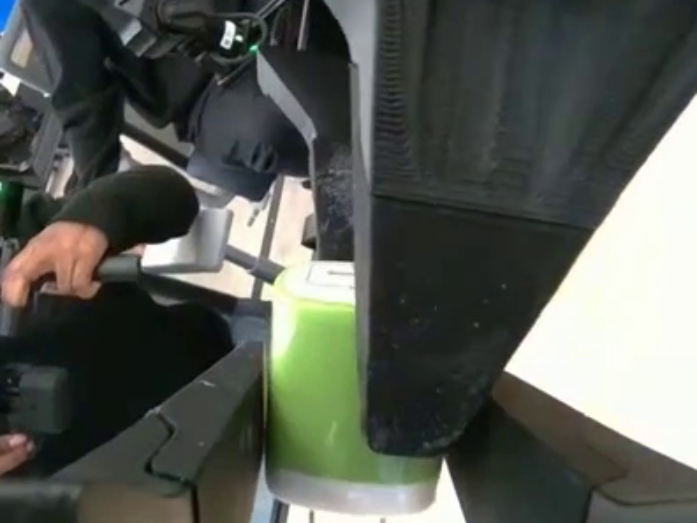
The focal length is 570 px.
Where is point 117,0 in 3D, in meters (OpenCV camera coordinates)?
(-0.273, -0.307, 0.656)

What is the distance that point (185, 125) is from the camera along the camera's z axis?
4.616 ft

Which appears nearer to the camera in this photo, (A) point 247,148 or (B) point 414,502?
(B) point 414,502

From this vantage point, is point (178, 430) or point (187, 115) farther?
point (187, 115)

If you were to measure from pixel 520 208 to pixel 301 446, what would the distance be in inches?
1.88

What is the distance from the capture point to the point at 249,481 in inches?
3.46

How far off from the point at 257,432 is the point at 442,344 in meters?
0.038

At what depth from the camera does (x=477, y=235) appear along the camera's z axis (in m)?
0.065

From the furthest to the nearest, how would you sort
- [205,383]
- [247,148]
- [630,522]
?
1. [247,148]
2. [205,383]
3. [630,522]

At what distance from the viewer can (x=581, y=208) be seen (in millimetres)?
64

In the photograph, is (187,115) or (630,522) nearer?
(630,522)

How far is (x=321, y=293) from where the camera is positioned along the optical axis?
8.8cm

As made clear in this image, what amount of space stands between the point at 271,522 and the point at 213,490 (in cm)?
40.1

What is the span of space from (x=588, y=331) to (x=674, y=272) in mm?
47

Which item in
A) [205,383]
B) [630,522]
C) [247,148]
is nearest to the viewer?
[630,522]

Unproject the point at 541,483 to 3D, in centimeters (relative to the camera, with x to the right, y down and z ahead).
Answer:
(2.3, 2.6, 7.0)

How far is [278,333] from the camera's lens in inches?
3.48

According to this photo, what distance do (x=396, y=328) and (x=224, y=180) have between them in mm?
1378

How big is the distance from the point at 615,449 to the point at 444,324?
0.024m

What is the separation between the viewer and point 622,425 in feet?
0.884

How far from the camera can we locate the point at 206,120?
1.353 metres

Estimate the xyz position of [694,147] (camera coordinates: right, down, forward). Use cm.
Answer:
(16.3, -5.4, 28.7)

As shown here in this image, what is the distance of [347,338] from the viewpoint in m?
0.085
